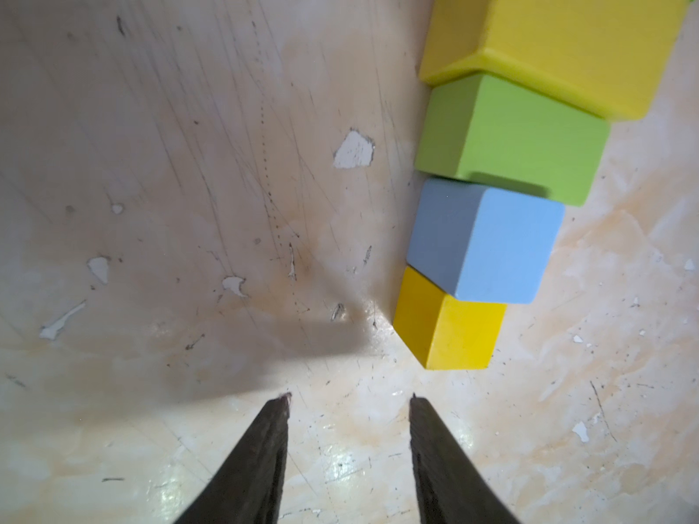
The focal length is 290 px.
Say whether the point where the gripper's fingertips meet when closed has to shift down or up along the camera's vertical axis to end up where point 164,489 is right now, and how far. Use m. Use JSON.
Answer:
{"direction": "down", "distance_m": 0.030}

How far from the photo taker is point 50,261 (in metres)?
0.075

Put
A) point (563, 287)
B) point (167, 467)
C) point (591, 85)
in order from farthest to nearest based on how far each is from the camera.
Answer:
point (563, 287) > point (167, 467) > point (591, 85)

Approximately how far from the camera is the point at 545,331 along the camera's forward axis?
0.143 metres

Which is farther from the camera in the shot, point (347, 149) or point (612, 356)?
point (612, 356)

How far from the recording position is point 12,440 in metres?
0.086

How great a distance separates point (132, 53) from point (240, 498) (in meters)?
0.099

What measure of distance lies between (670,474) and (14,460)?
39.0 centimetres

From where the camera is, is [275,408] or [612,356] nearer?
[275,408]

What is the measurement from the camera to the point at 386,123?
3.56 inches

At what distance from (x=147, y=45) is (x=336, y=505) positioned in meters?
0.172

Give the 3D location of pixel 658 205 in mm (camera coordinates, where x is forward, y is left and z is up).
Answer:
(141, -146, 25)

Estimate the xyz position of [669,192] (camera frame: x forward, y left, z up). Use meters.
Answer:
(0.140, -0.151, 0.031)

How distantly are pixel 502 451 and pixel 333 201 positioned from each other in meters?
0.159

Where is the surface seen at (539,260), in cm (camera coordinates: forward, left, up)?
(8.8, -5.6, 0.1)

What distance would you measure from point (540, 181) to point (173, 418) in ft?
0.449

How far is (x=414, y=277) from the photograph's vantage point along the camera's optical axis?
102 mm

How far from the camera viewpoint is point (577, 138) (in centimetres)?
8.6

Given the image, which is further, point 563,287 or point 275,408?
point 563,287

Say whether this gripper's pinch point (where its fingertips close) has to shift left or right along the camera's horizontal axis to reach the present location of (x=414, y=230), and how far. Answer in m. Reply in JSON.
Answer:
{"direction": "right", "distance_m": 0.025}

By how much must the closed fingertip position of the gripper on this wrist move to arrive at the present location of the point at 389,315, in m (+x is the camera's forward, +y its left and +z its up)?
(0.016, -0.017, 0.028)

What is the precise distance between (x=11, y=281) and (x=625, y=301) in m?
0.245

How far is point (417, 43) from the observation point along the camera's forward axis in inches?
3.38

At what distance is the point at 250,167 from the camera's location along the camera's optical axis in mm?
83

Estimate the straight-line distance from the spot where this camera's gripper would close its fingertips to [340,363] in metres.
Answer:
0.019

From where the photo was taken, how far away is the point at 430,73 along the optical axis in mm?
83

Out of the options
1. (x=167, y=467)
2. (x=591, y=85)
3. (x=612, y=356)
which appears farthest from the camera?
(x=612, y=356)
